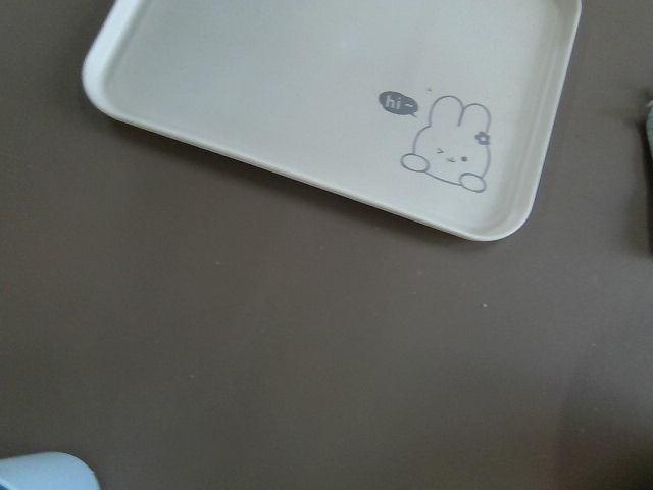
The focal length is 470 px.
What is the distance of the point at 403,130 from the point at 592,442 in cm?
23.2

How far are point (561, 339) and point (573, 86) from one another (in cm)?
18.3

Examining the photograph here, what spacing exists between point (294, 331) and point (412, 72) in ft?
0.647

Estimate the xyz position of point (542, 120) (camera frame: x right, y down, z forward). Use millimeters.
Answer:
(149, -85, 328)

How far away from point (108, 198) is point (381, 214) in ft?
0.575

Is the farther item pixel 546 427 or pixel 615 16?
pixel 615 16

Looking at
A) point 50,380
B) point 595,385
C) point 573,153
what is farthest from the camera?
point 573,153

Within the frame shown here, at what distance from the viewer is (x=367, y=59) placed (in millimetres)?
333

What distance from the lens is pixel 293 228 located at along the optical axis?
30.5cm

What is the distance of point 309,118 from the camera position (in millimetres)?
320

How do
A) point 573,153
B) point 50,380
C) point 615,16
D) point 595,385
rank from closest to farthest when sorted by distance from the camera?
point 50,380 < point 595,385 < point 573,153 < point 615,16

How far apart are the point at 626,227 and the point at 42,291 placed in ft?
1.253

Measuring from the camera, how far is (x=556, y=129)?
334 millimetres

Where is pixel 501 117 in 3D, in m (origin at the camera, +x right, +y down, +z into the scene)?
(0.122, -0.088, 0.332)

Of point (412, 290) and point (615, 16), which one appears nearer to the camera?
point (412, 290)

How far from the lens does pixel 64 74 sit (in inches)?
12.42

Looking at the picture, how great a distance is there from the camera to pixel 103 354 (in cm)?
28.0

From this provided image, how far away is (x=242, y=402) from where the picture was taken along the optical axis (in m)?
0.280

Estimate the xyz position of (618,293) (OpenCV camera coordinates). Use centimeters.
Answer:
(19.3, 3.3, 31.3)

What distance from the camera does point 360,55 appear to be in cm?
33.4

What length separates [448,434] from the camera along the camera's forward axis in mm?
286

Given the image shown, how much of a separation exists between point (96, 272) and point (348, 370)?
166mm

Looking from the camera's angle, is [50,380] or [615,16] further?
[615,16]
